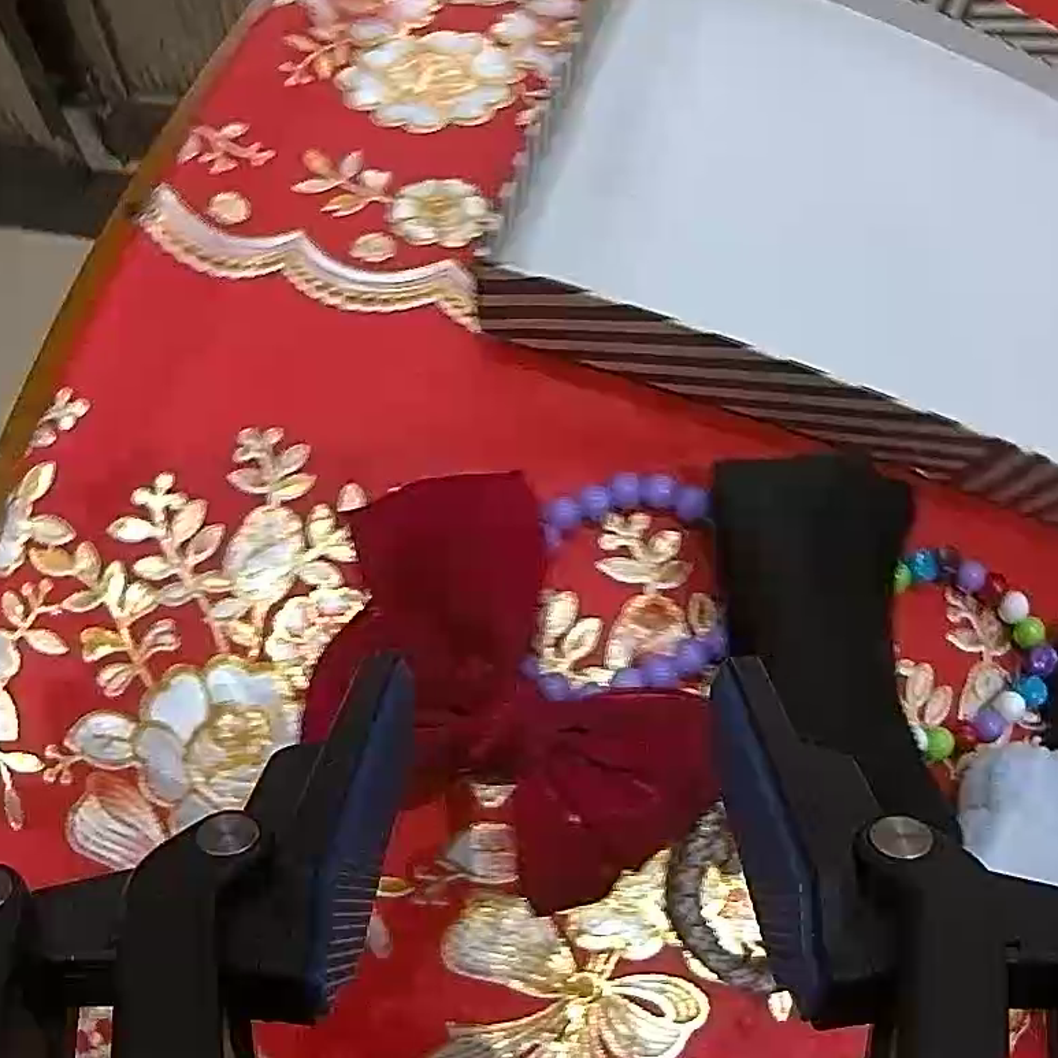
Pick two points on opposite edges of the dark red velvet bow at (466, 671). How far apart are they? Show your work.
Physical span ≈ 10.1 cm
Endpoints: (352, 530), (625, 868)
Apparent span = sqrt((625 - 352)^2 + (868 - 530)^2) = 434 px
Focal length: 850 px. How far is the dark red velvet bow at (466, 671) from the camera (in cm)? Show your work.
Depth = focal length * physical span / apparent span = 850 * 10.1 / 434 = 19.8 cm
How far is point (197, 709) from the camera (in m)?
0.197
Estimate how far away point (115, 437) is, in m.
0.214
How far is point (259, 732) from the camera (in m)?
0.197
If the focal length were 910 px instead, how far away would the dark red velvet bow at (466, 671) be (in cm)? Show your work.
Depth = focal length * physical span / apparent span = 910 * 10.1 / 434 = 21.2 cm
